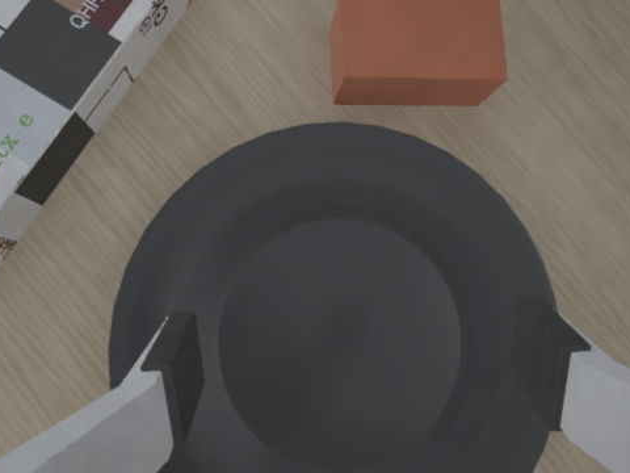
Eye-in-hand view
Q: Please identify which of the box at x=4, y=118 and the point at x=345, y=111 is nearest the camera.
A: box at x=4, y=118
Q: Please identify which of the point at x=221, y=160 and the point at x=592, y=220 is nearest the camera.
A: point at x=221, y=160
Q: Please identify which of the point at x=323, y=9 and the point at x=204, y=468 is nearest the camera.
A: point at x=204, y=468
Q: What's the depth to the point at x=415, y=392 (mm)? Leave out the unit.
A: 245
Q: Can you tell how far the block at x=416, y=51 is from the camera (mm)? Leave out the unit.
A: 238
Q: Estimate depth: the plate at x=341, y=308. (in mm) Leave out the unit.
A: 246
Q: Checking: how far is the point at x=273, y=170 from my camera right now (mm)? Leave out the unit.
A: 240
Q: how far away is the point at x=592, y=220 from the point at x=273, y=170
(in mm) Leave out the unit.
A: 182
